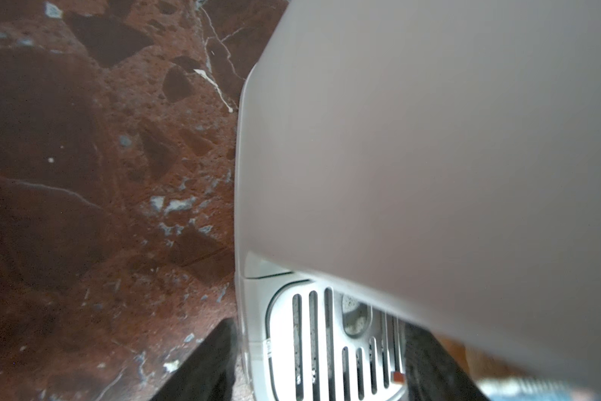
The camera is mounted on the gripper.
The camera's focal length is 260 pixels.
What move in the gripper's own frame would carry the fingertips to the drip tray at <334, 347>? Measure in cm.
right 0.9 cm, then down 5.6 cm, then forward 3.0 cm
